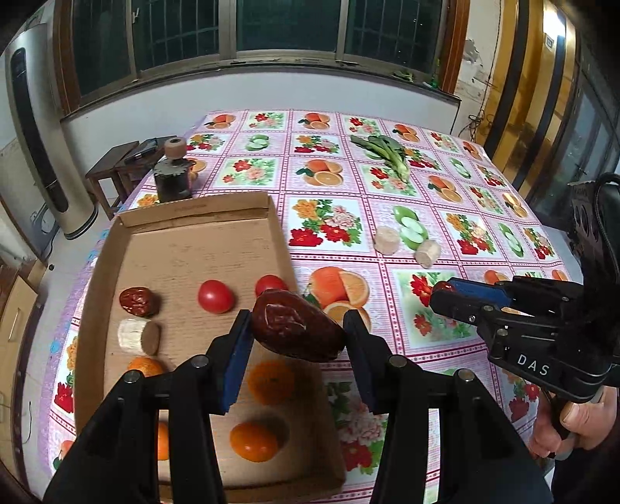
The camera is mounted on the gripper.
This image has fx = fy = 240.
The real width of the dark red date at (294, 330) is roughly 27 mm.
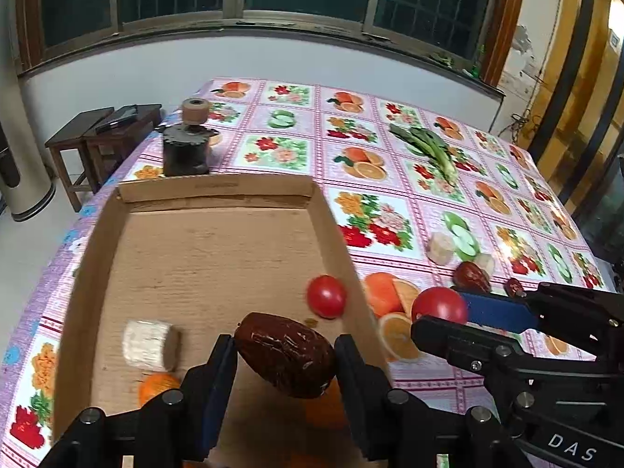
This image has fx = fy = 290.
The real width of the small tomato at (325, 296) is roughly 31 mm.
